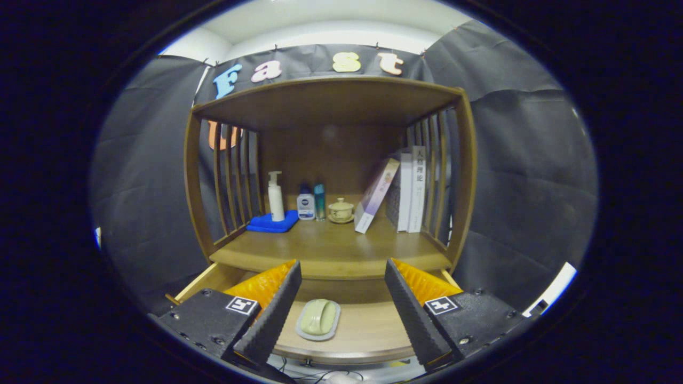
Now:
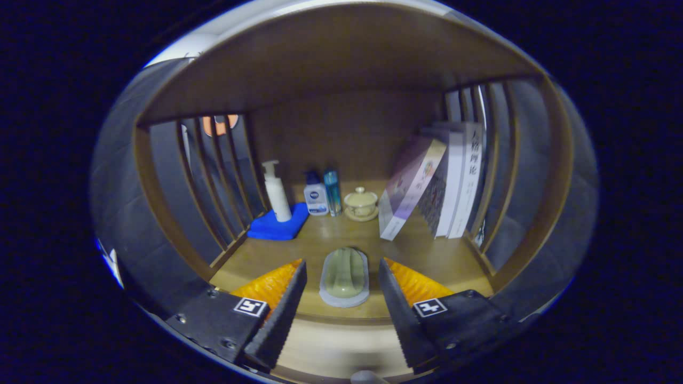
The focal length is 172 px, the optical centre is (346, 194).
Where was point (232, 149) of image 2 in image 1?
[247, 158]
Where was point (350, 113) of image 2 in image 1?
[337, 142]
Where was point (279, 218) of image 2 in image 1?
[275, 218]
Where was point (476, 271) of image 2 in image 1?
[433, 251]
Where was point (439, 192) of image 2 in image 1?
[398, 196]
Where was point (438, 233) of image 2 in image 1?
[400, 228]
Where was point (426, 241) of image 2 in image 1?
[391, 234]
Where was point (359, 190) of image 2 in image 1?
[340, 199]
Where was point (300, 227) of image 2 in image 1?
[291, 226]
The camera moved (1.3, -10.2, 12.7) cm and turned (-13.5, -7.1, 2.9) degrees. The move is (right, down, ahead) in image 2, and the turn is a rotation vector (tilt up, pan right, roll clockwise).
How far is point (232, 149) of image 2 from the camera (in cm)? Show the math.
Same point in image 1: (247, 158)
Lens distortion: too large to triangulate
Estimated depth ≈ 35.2 cm
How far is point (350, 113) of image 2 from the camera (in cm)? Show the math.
Same point in image 1: (337, 142)
Lens distortion: too large to triangulate
Estimated depth ≈ 37.6 cm
